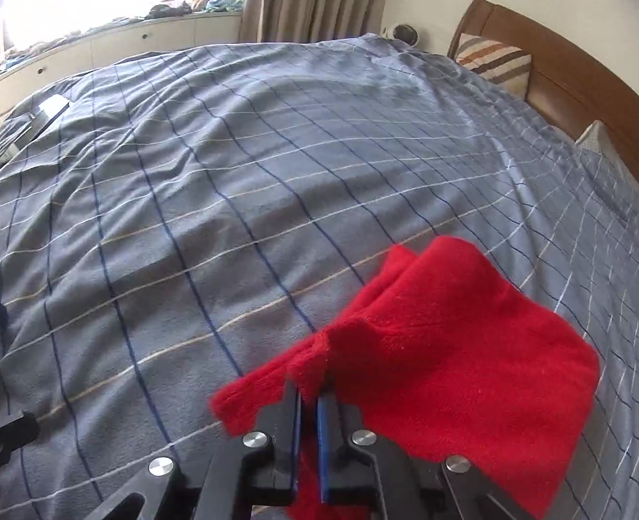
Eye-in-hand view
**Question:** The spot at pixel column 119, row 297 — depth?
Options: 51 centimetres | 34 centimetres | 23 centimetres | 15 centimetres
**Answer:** 15 centimetres

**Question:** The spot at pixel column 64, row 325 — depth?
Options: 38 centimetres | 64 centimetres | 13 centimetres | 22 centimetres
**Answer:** 13 centimetres

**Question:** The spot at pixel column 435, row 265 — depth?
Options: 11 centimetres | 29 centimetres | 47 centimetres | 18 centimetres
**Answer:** 18 centimetres

